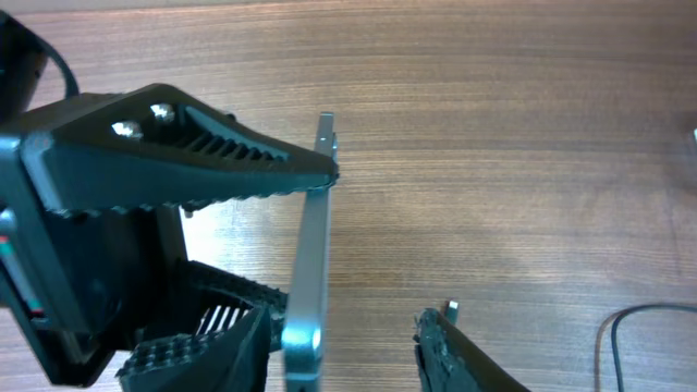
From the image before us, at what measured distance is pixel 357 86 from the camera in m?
0.45

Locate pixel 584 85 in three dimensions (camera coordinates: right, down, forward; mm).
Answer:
(297, -136, 434)

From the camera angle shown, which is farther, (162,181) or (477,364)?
(162,181)

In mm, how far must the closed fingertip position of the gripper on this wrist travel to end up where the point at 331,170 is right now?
51

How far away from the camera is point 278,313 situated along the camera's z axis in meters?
0.16

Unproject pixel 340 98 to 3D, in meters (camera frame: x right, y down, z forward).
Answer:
(-0.006, -0.122, 0.447)

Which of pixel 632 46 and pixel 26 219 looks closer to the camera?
pixel 26 219

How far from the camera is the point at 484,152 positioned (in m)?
0.41

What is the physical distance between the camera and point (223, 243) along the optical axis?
40.0 centimetres

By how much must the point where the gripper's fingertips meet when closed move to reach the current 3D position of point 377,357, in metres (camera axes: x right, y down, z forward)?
(0.033, 0.130, 0.262)

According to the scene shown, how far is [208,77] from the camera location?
468 millimetres

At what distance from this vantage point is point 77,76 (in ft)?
1.58

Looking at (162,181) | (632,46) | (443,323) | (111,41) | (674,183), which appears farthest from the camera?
(111,41)

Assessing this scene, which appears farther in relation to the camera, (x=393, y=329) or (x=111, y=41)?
(x=111, y=41)

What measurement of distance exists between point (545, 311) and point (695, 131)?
0.933 ft

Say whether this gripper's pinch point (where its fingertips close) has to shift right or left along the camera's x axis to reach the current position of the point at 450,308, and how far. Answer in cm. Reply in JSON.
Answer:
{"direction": "right", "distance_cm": 10.9}

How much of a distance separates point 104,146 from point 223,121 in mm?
47

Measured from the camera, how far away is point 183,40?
19.25 inches

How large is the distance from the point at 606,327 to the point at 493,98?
0.28 meters

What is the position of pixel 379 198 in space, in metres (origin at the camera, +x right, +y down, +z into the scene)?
(0.040, 0.004, 0.406)

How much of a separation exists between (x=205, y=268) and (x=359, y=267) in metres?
0.22

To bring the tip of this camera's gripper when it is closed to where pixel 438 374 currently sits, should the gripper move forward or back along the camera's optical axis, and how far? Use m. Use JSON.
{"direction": "back", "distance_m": 0.017}

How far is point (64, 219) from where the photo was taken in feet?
0.34

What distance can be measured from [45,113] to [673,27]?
0.65 metres

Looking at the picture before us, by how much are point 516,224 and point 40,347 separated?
398mm

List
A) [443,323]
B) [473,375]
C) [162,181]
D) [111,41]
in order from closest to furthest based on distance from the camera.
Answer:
[473,375] < [443,323] < [162,181] < [111,41]

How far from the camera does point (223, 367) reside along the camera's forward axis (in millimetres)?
62
